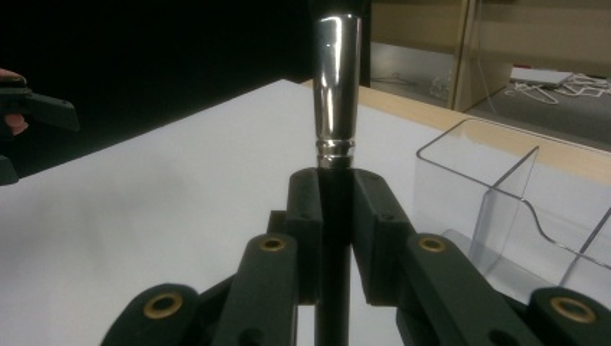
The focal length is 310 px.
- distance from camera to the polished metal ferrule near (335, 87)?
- 86 mm from the camera.
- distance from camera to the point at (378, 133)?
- 404 mm from the camera.
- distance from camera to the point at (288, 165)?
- 374 mm from the camera.
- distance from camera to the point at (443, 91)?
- 2008 mm from the camera.
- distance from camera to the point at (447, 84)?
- 2015 mm from the camera.
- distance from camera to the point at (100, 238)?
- 317 mm from the camera.
